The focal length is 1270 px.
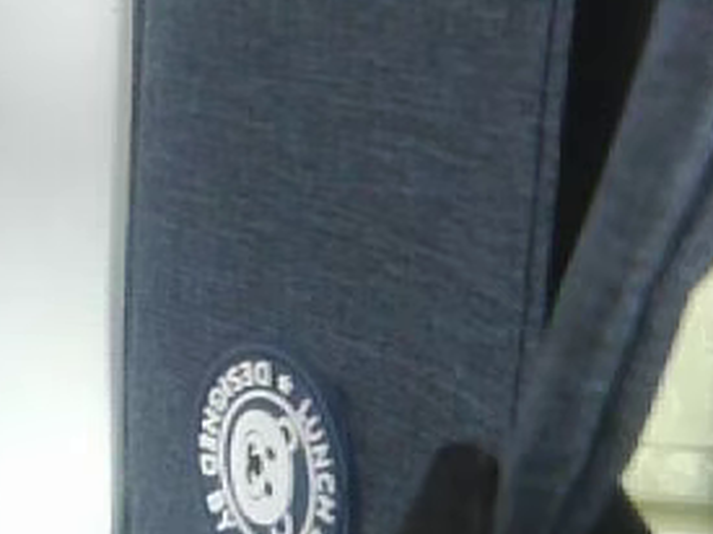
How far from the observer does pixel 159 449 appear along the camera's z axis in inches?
10.59

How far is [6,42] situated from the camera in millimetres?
262

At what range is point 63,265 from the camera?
28.0 cm

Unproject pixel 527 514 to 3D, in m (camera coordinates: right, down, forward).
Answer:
(0.013, 0.019, 0.100)

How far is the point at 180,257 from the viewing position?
25.4cm

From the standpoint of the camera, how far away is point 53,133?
0.271m

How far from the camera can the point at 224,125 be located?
234mm

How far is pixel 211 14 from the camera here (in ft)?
0.772

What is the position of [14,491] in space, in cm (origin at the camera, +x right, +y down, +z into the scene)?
(-7.3, 4.8, 28.9)

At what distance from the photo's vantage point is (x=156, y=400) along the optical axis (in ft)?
0.881

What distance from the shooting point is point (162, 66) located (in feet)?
0.830

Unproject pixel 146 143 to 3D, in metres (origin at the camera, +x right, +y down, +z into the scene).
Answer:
(-0.042, -0.025, 0.263)
